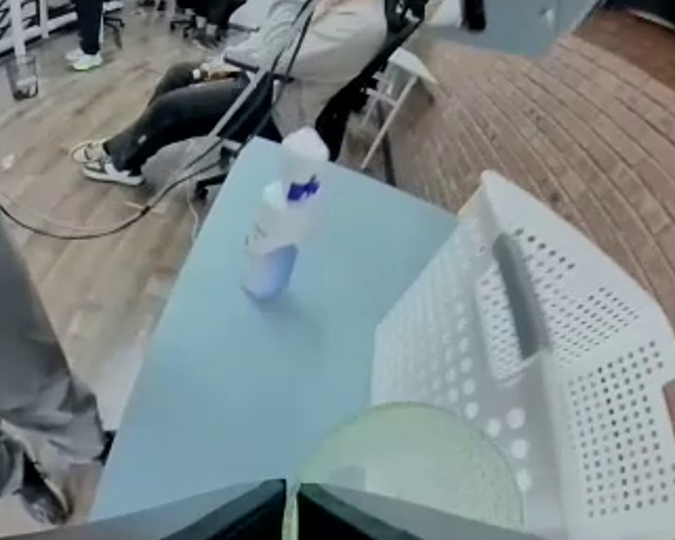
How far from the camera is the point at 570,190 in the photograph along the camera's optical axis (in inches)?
32.02

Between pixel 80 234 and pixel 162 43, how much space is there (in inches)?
95.23

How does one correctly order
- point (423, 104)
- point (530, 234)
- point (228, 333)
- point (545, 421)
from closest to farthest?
point (545, 421) → point (530, 234) → point (228, 333) → point (423, 104)

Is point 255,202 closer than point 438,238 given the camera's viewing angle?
Yes

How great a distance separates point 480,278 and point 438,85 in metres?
2.139

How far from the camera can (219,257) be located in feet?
1.194

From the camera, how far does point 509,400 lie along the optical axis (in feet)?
0.483

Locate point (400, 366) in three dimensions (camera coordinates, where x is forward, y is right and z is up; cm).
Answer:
(29.1, 6.1, -9.0)

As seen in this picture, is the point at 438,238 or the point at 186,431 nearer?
the point at 186,431

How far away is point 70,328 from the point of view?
76.7cm

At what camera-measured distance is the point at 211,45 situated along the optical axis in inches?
95.23

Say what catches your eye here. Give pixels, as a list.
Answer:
- white basket (575,351)
- pale green cup (427,454)

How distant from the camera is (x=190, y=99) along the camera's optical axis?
985 mm

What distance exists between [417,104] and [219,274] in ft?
7.449

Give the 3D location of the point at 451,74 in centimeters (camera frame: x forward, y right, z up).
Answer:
(179.5, 69.3, 118.1)

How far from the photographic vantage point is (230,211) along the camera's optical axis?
411mm

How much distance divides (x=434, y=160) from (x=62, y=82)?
7.867 ft

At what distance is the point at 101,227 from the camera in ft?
3.324
